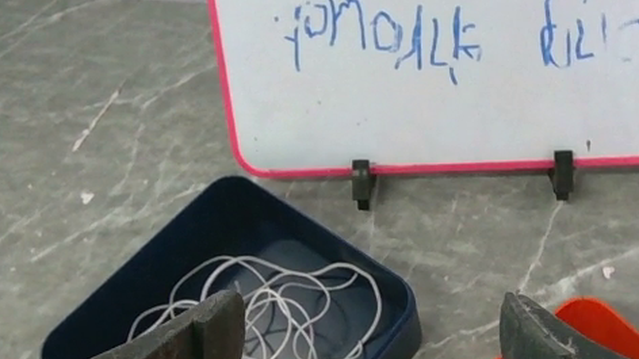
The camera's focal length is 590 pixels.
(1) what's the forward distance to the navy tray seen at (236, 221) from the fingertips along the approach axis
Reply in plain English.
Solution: The navy tray seen at (236, 221) lies ahead of the gripper tips, along the gripper axis, by 0.228 m.
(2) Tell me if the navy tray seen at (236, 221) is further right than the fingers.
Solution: Nope.
